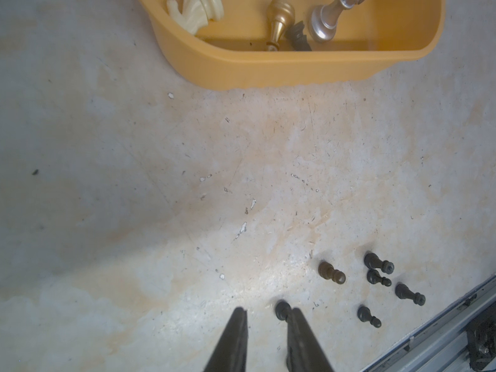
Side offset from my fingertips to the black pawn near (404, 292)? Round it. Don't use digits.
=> Seventeen centimetres right
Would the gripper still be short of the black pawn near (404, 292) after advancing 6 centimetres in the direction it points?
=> Yes
